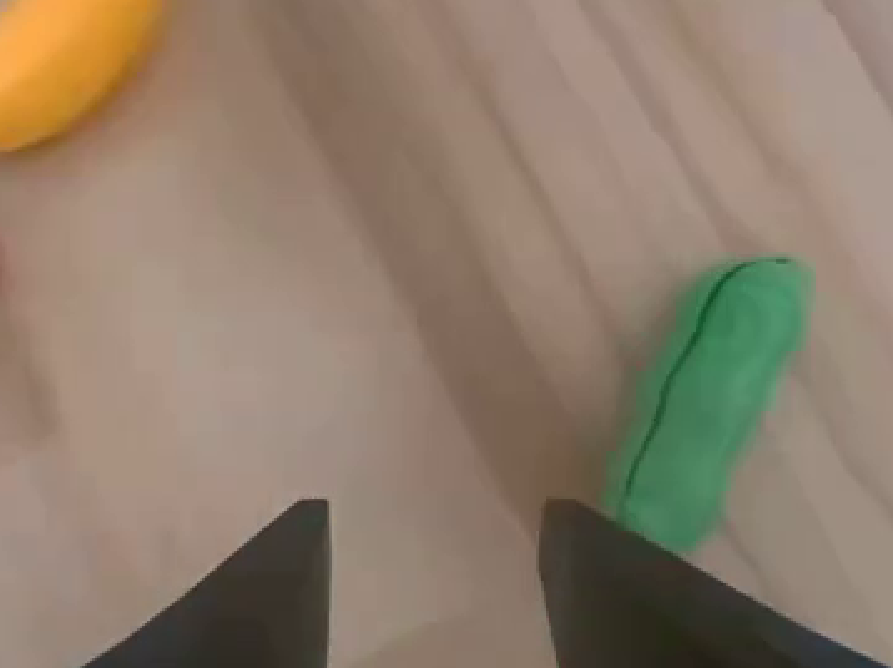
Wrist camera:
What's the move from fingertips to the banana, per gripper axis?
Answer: left by 101 mm; up by 63 mm; forward by 147 mm
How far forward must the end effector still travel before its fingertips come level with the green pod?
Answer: 94 mm
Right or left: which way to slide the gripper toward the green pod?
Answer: right
